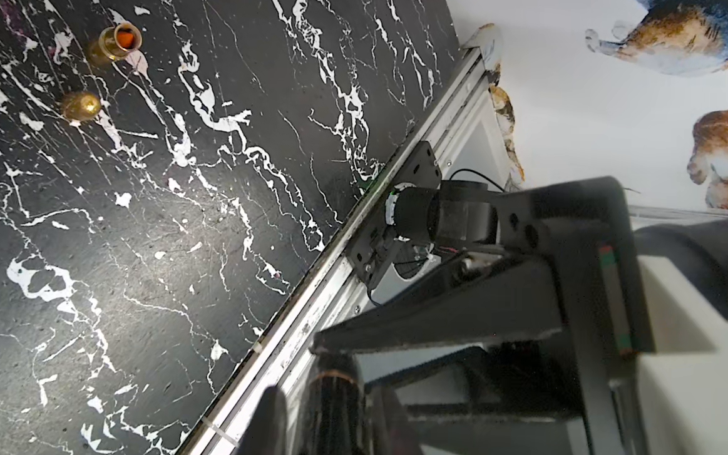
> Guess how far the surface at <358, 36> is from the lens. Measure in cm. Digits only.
45.8
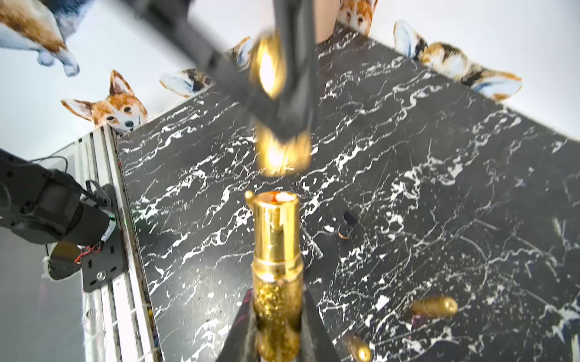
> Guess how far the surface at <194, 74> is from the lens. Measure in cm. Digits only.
58.8
